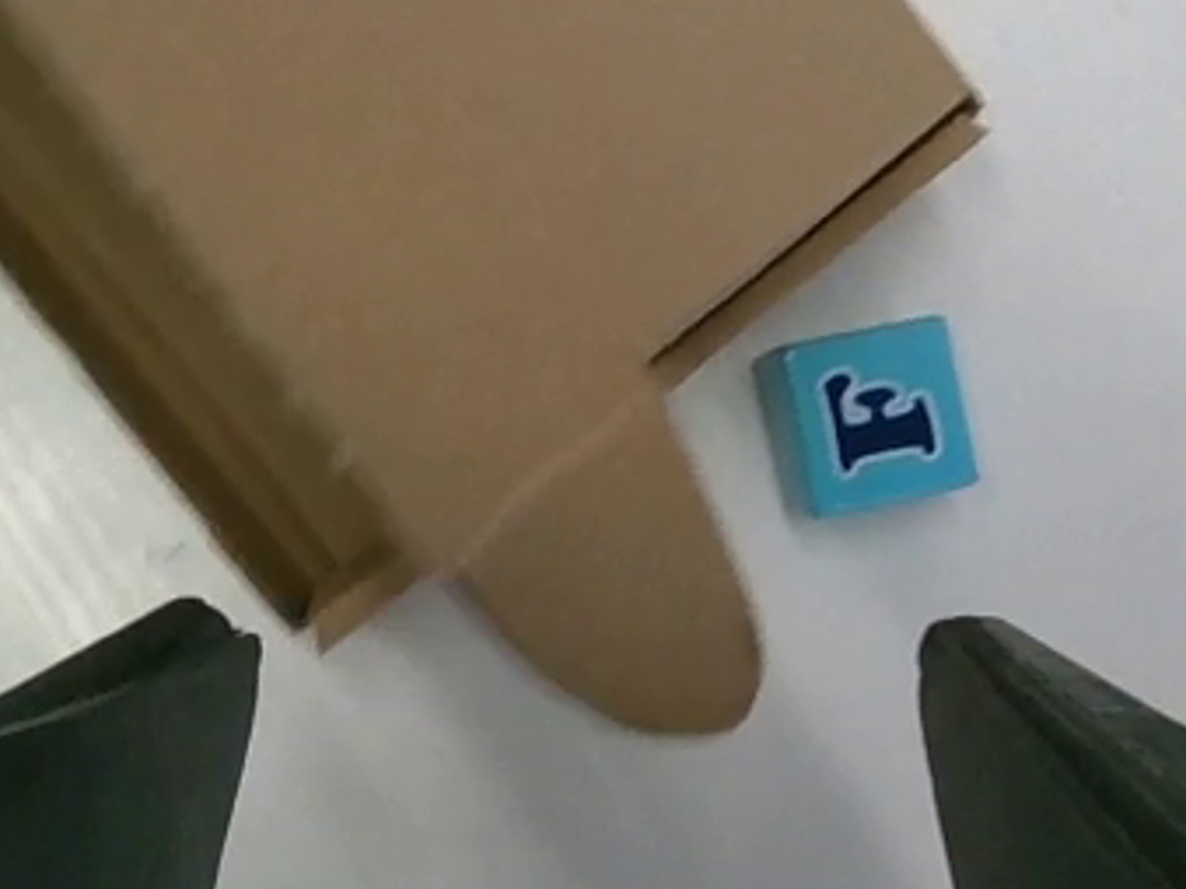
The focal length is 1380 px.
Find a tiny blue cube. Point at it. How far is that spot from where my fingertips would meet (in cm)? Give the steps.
Where the fingertips would meet: at (580, 630), depth ~ 14.9 cm
Tiny blue cube: at (865, 407), depth ~ 22.2 cm
Ahead = object depth - fingertip depth = 22.2 - 14.9 = 7.3 cm
Right of the fingertips ~ 4.5 cm
Down from the fingertips ~ -2.7 cm
Distance = sqrt(ahead**2 + right**2 + down**2) = sqrt(7.3**2 + 4.5**2 + (-2.7)**2) = 9.0 cm
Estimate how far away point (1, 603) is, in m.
0.225
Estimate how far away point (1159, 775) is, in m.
0.092
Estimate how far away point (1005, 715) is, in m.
0.116
